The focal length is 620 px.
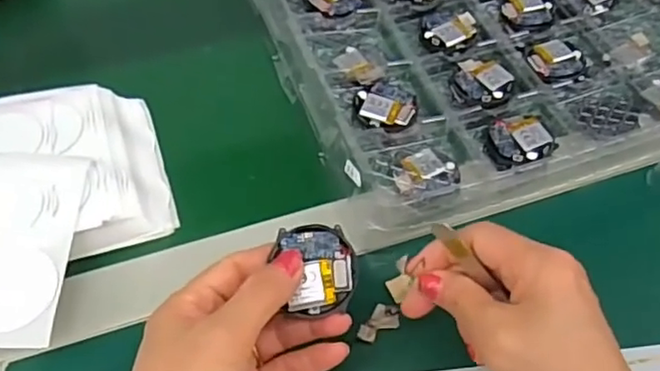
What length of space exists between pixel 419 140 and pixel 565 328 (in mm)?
183

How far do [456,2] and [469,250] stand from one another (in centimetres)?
26.6

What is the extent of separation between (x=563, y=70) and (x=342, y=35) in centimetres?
16.3

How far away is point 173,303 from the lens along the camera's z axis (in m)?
0.286

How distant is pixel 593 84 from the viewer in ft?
1.392

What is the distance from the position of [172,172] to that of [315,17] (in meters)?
0.405

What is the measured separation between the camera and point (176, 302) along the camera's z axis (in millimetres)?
286

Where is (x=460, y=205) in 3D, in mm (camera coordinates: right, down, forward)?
(82, 12, 378)

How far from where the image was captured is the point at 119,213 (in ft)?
1.192

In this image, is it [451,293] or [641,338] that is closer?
[451,293]

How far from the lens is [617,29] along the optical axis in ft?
1.510

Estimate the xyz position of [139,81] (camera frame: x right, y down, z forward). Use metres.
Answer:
(-0.218, -0.121, 0.778)

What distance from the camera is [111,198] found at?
1.204 feet

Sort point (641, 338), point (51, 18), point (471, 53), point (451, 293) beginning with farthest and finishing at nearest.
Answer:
1. point (51, 18)
2. point (471, 53)
3. point (641, 338)
4. point (451, 293)

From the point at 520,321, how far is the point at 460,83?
0.720ft

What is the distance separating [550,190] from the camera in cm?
37.8

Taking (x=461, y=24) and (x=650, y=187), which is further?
(x=461, y=24)

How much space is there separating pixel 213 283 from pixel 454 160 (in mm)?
175

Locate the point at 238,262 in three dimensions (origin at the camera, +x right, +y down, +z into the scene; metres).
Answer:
(-0.041, 0.037, 0.305)

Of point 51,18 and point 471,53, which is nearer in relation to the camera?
point 471,53

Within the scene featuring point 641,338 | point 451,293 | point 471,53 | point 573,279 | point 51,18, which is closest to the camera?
point 573,279

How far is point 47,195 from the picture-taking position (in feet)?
1.187

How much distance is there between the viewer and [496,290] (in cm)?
28.5
